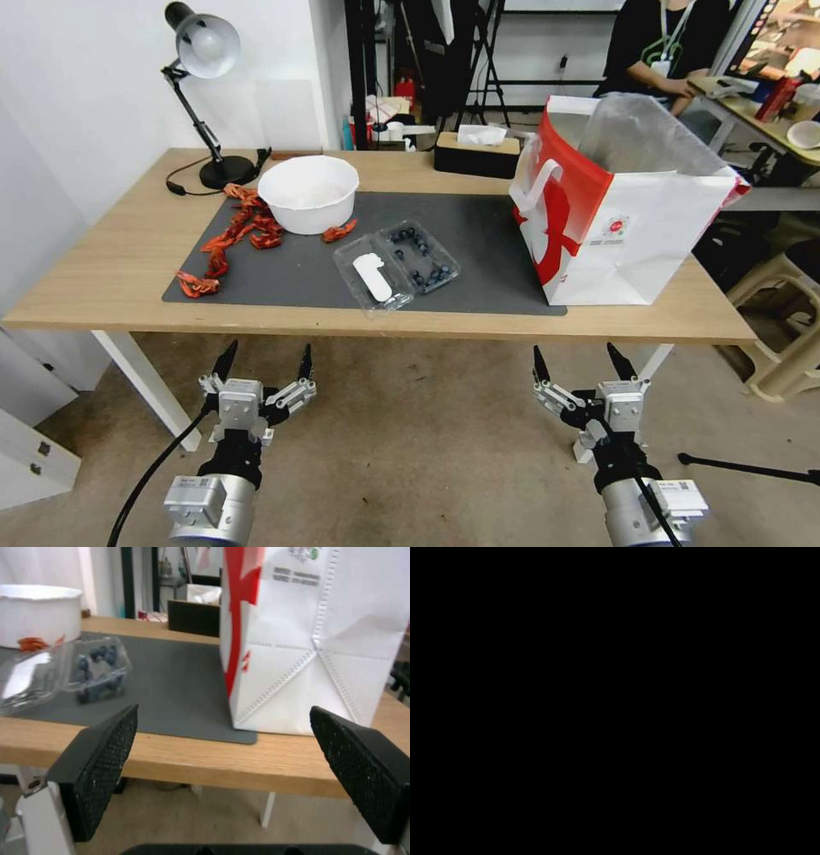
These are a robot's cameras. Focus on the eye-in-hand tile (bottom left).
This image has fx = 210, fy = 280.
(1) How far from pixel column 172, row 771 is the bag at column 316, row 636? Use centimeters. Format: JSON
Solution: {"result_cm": 21.9}
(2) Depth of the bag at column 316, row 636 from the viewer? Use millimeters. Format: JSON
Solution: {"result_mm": 256}
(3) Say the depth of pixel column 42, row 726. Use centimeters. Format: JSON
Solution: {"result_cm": 28.3}
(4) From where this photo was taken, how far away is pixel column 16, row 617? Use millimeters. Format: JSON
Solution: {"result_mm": 449}
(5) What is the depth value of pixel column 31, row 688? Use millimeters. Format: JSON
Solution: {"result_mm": 309}
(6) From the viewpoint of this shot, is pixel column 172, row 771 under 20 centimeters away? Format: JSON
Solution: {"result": false}
